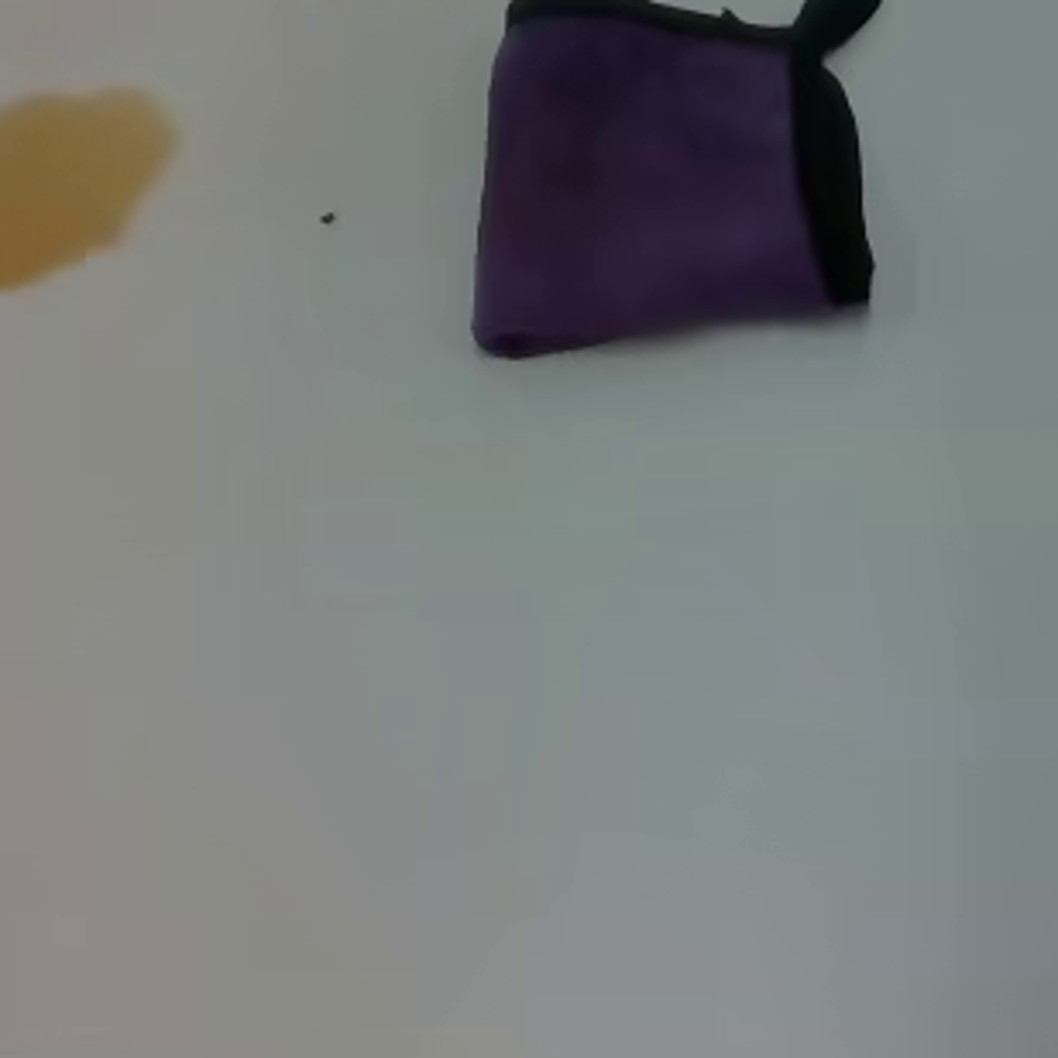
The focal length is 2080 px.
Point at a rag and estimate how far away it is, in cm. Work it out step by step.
Position in the image: (661, 221)
Opposite edges: (486, 177), (855, 143)
Size in pixels = sqrt((855 - 486)^2 + (177 - 143)^2) = 371 px
Physical size: about 10.3 cm
Depth = focal length * physical size / size in pixels = 2080 * 10.3 / 371 = 57.7 cm
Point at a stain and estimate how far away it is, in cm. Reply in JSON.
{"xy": [39, 183], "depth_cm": 59.0}
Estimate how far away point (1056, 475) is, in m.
0.541
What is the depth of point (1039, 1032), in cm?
46.7
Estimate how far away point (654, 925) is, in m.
0.481
